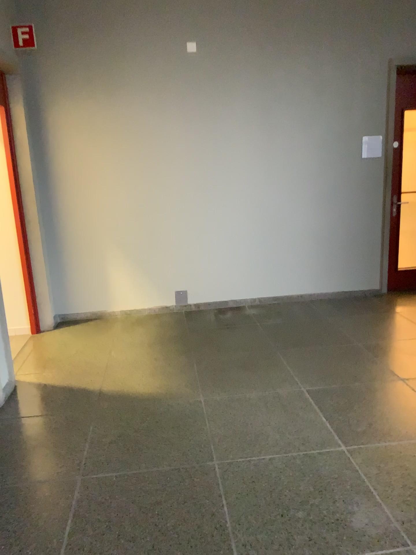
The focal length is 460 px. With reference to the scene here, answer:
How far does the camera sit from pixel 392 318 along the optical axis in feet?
14.0

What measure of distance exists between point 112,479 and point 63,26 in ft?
13.0

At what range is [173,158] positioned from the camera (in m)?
4.64

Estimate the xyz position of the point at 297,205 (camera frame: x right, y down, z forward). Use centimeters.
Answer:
(96, -70, 489)

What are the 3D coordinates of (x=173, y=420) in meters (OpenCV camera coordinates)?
(-0.20, 0.90, 2.77)

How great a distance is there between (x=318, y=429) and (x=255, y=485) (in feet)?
1.97

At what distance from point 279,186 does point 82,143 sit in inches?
80.6

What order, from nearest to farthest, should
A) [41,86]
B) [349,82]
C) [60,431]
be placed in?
[60,431], [41,86], [349,82]

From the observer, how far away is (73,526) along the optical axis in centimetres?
196

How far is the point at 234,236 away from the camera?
4.88m

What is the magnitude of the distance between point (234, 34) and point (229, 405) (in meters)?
3.52

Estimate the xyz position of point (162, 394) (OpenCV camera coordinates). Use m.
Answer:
(-0.30, 0.83, 3.11)

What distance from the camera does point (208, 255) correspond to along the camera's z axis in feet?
16.1

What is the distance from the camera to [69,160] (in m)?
4.52

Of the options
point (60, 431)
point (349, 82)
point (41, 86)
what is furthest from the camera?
point (349, 82)

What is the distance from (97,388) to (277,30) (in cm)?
374

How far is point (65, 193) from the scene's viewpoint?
4582 millimetres

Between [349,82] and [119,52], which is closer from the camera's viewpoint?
[119,52]

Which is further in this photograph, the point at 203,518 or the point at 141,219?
the point at 141,219

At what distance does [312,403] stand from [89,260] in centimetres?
283

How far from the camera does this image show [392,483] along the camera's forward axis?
6.99 feet

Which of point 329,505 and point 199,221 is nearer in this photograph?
point 329,505

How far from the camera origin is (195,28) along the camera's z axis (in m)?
4.42
